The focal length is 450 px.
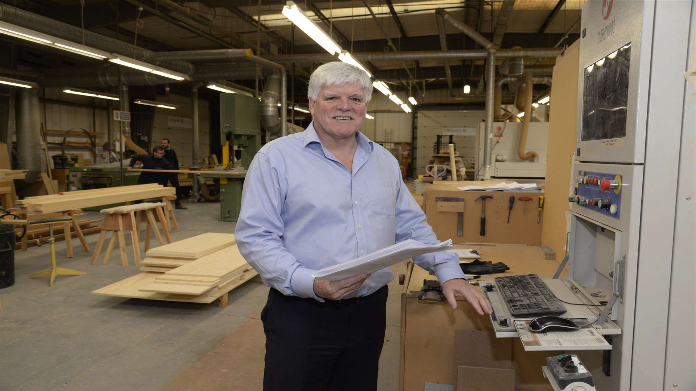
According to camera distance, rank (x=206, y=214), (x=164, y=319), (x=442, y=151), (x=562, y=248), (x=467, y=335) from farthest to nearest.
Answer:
(x=442, y=151) → (x=206, y=214) → (x=164, y=319) → (x=562, y=248) → (x=467, y=335)

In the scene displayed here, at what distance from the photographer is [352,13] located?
7676mm

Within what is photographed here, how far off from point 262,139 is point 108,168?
222 inches

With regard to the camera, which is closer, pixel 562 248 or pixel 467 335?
pixel 467 335

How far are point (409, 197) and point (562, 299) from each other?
24.9 inches

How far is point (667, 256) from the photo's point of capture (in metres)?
1.24

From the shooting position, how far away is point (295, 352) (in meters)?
1.40

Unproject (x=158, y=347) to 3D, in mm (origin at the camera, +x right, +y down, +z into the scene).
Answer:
(-1272, 1019, 2996)

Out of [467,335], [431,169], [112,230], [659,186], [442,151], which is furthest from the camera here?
[442,151]

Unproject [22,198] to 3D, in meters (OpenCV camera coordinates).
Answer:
(-6.65, 0.06, 9.13)

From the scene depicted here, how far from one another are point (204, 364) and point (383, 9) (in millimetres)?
7143

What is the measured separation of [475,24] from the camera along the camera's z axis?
370 inches

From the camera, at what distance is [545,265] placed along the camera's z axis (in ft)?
7.67

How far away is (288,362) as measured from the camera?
4.61 ft

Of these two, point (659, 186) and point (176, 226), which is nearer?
point (659, 186)

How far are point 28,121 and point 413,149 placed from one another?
1188 centimetres

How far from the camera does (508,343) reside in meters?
1.82

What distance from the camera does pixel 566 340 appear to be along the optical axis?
1215 millimetres

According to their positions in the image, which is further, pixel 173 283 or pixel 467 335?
pixel 173 283

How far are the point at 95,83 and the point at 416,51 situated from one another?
265 inches

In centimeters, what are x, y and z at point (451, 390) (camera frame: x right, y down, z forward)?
(44, 82, 189)

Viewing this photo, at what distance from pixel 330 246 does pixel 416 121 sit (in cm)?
1584

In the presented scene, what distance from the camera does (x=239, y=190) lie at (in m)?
7.84
